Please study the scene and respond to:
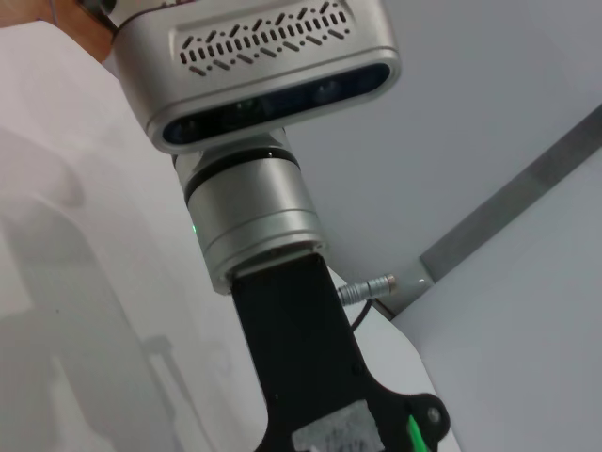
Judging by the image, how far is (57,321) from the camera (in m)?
0.244

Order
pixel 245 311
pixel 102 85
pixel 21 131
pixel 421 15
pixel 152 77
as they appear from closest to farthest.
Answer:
pixel 152 77 → pixel 245 311 → pixel 21 131 → pixel 102 85 → pixel 421 15

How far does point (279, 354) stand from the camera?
204 mm

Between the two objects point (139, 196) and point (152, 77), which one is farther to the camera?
point (139, 196)

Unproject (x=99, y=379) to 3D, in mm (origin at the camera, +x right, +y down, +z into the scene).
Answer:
(-86, 63, 238)

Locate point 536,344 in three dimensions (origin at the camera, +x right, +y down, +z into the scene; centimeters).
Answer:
(25.1, 12.8, 62.9)

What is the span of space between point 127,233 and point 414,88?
47.2cm

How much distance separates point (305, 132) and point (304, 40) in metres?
0.551

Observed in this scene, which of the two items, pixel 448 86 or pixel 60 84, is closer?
pixel 60 84

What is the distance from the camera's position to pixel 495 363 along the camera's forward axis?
656mm

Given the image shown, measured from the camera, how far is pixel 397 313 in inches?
34.85

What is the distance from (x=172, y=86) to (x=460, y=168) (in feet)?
2.192

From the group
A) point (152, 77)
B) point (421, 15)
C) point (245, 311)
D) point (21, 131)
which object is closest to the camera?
point (152, 77)

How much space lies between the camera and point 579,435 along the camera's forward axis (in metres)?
0.517

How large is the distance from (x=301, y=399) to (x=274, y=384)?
0.036 ft

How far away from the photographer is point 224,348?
32.4 centimetres

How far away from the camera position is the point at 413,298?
0.876 m

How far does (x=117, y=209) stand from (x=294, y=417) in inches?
7.80

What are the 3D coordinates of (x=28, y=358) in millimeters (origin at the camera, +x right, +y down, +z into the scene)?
(-106, 50, 220)

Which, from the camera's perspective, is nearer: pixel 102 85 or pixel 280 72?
pixel 280 72

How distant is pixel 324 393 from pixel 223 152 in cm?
9.7

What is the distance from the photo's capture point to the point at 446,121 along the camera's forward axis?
2.406 feet

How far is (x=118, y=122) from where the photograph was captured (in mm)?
430
